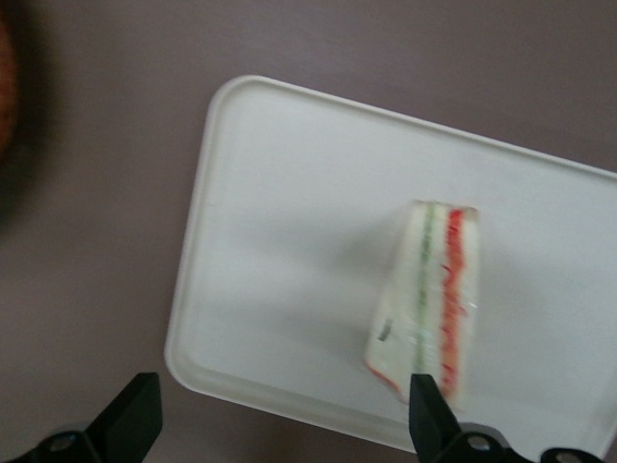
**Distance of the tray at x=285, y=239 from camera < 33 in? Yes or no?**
yes

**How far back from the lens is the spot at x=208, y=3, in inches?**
about 12.2 in

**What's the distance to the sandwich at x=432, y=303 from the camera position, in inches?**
about 11.0 in

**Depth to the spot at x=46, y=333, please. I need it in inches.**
about 15.2 in

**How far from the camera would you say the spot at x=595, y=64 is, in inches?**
about 11.3 in

